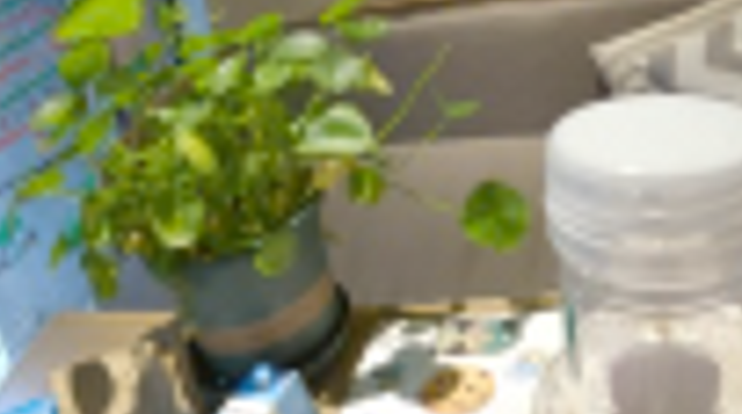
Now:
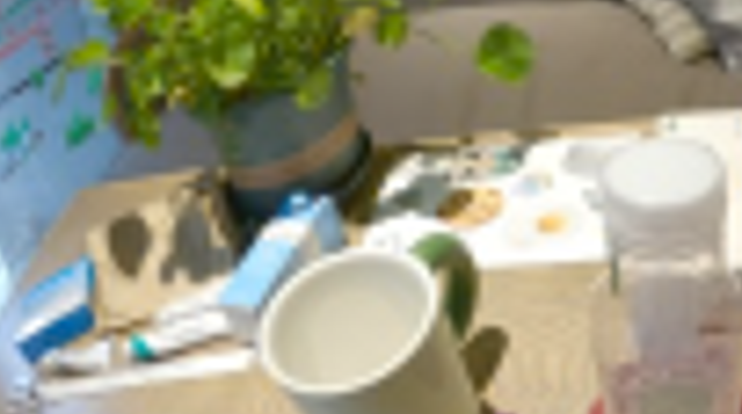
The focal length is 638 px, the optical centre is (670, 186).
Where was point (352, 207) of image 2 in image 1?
[327, 381]
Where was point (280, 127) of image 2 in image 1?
[241, 290]
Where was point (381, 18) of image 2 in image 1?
[352, 171]
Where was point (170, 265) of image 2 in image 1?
out of view
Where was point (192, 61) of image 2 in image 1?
[143, 210]
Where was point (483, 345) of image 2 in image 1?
out of view
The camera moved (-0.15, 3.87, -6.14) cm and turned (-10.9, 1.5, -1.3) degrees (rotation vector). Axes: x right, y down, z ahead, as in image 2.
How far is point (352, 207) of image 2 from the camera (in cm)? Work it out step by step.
Match in image 1: (327, 381)
Lens distortion: too large to triangulate
Depth ~ 45.3 cm
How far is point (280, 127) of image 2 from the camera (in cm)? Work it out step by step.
Match in image 1: (241, 290)
Lens distortion: too large to triangulate
Depth ~ 38.2 cm
